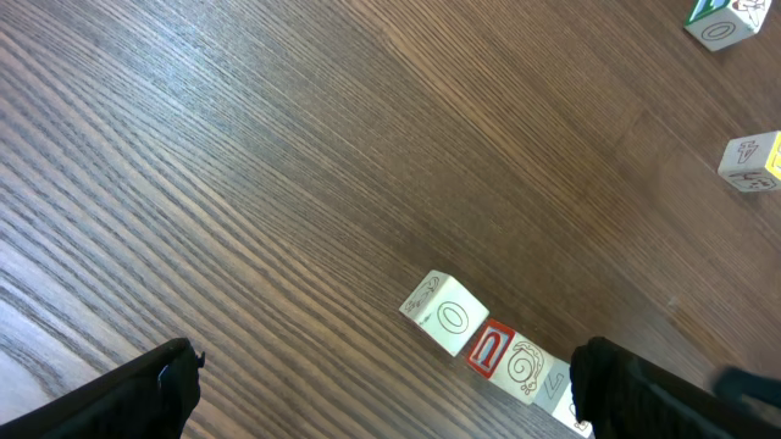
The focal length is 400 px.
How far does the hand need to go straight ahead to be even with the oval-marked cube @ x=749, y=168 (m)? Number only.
0.187

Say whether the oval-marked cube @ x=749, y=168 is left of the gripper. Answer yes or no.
No.

